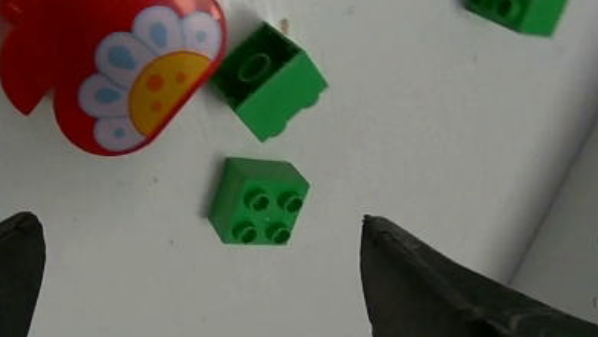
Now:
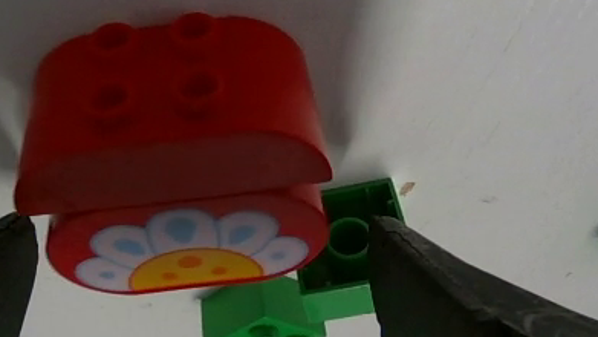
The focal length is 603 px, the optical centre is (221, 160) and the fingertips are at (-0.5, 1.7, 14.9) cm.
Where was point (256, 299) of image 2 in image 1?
[235, 174]
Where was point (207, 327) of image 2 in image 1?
[214, 219]
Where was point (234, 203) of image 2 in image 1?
[128, 9]
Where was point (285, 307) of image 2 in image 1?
[256, 167]
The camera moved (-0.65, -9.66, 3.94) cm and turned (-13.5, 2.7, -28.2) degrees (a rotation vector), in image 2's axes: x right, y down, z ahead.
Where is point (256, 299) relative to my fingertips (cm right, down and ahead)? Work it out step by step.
In image 1: (235, 174)
Lens distortion: small
With the camera's turn undone = (235, 174) rotated by (13.5, -2.7, 28.2) degrees = (234, 34)
Disparity in y = 34 - 299 = -265 px
Pixels from centre = 34 - 160 = -126 px
Depth = (focal length × move down - pixels from centre × move ahead) / disparity = (603 × (-9.66) - (-126) × 3.94) / (-265) = (-5824.98 - (-496.44)) / (-265) = -5328.54 / (-265) = 20.1 cm
Right of the camera = (x - centre x) × depth / focal length = (256 - 221) × 20.1 / 603 = 1.2 cm
Down from the camera = (y - centre y) × depth / focal length = (299 - 160) × 20.1 / 603 = 4.6 cm
Offset = (right, down, depth) - fingertips = (1.2, 4.6, 20.1) - (-0.5, 1.7, 14.9) = (1.7, 2.9, 5.2) cm
Between the fingers? no
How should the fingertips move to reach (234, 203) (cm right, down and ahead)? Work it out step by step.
In image 1: (128, 9)
Lens distortion: small
With the camera's turn undone = (128, 9) rotated by (13.5, -2.7, 28.2) degrees = (217, -188)
Disparity in y = -188 - 203 = -391 px
Pixels from centre = -188 - 160 = -348 px
Depth = (focal length × move down - pixels from centre × move ahead) / disparity = (603 × (-9.66) - (-348) × 3.94) / (-391) = (-5824.98 - (-1371.12)) / (-391) = -4453.86 / (-391) = 11.4 cm
Right of the camera = (x - centre x) × depth / focal length = (234 - 221) × 11.4 / 603 = 0.2 cm
Down from the camera = (y - centre y) × depth / focal length = (203 - 160) × 11.4 / 603 = 0.8 cm
Offset = (right, down, depth) - fingertips = (0.2, 0.8, 11.4) - (-0.5, 1.7, 14.9) = (0.7, -0.9, -3.5) cm
Between the fingers? no
